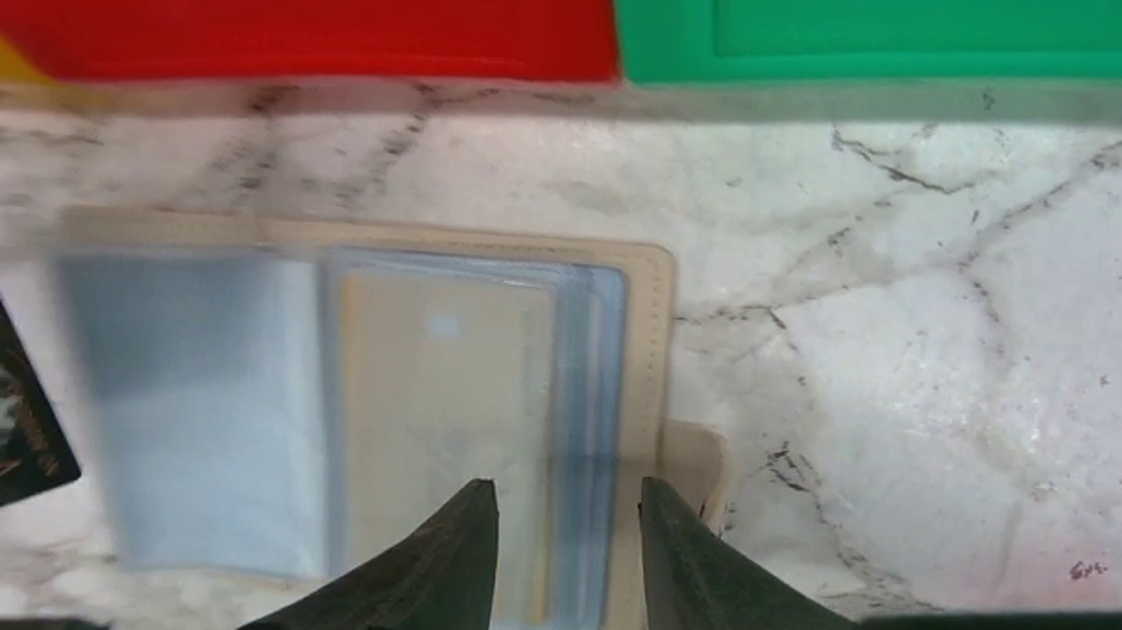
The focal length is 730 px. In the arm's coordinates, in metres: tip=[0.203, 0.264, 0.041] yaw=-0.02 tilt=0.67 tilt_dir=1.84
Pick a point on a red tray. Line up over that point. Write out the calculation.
Red tray: at (104, 19)
Spot straight below the gripper: (598, 455)
Gap right in the image ~ -0.082 m
Gap up in the image ~ 0.093 m
Image right, in the arm's axes = (cos(yaw), sin(yaw)) = (cos(-0.02), sin(-0.02)) = (1.000, -0.020)
Image up, in the arm's axes = (-sin(yaw), cos(yaw)) = (0.020, 1.000)
Move = gap right * image right + gap up * image up = -0.082 * (1.000, -0.020) + 0.093 * (0.020, 1.000) = (-0.080, 0.095) m
Target = tip + move = (0.203, 0.264) + (-0.080, 0.095) = (0.123, 0.359) m
Distance to move = sqrt((-0.080)**2 + 0.095**2) = 0.124 m
Lined up before the move (within 0.02 m)? 0.124 >= 0.02, so no
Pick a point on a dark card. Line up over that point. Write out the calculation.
Dark card: at (39, 462)
Spot straight below the gripper: (598, 455)
Gap right in the image ~ -0.106 m
Gap up in the image ~ 0.009 m
Image right, in the arm's axes = (cos(yaw), sin(yaw)) = (cos(-0.02), sin(-0.02)) = (1.000, -0.020)
Image up, in the arm's axes = (-sin(yaw), cos(yaw)) = (0.020, 1.000)
Move = gap right * image right + gap up * image up = -0.106 * (1.000, -0.020) + 0.009 * (0.020, 1.000) = (-0.106, 0.011) m
Target = tip + move = (0.203, 0.264) + (-0.106, 0.011) = (0.097, 0.275) m
Distance to move = sqrt((-0.106)**2 + 0.011**2) = 0.107 m
Lined up before the move (within 0.02 m)? 0.107 >= 0.02, so no
